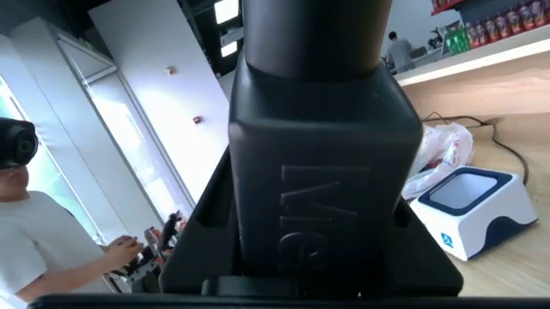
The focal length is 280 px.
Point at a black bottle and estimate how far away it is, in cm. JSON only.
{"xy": [325, 124], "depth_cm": 5.2}
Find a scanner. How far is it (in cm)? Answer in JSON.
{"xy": [304, 237], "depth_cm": 6.8}
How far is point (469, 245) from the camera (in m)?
0.340
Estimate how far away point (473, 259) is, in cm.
34.5
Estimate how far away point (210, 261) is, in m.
0.069
